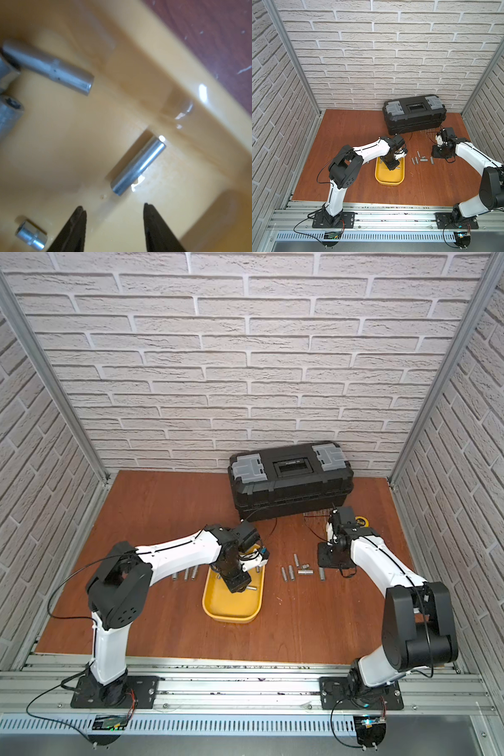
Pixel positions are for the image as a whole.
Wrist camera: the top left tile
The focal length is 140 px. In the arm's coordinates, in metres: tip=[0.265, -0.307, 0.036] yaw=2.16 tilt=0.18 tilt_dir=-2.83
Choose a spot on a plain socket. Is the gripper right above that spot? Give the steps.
Plain socket: pixel (138, 167)
Spot straight below the gripper: (116, 193)
Error right in the picture ≈ 0.016 m
Error up in the picture ≈ 0.021 m
Picture right, in the arm's axes = (cos(yaw), sin(yaw)) = (cos(2.16), sin(2.16)) = (-0.556, 0.831)
Picture up, in the arm's axes = (-sin(yaw), cos(yaw)) = (-0.831, -0.556)
Move = error right × picture right + error up × picture up = 0.016 × (-0.556, 0.831) + 0.021 × (-0.831, -0.556) = (-0.026, 0.002) m
Goal = tip + move = (0.265, -0.307) + (-0.026, 0.002) = (0.239, -0.305) m
Length of the move = √((-0.026)² + 0.002²) = 0.026 m
Lined up (within 0.02 m)? 0.026 ≥ 0.02, so no
